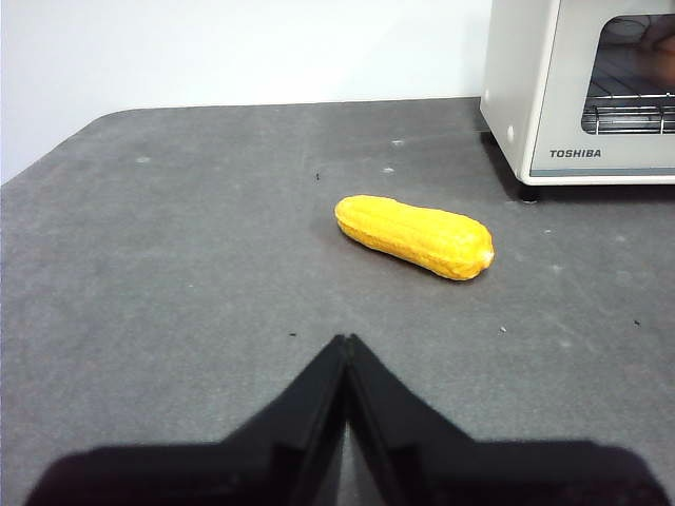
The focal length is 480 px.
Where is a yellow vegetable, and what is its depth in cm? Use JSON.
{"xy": [448, 242], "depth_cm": 32.8}
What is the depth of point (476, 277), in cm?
35.1
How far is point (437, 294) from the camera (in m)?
0.337
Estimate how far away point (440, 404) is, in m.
0.260
